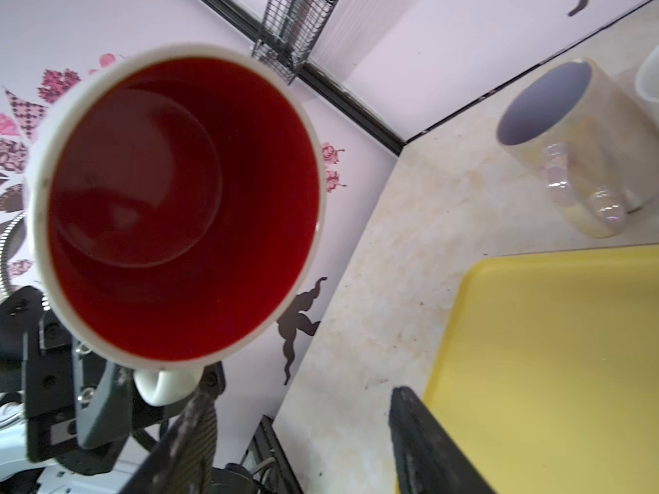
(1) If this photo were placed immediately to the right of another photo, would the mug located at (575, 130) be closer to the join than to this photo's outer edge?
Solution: no
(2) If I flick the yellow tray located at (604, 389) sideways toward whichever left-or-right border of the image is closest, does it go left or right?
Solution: right
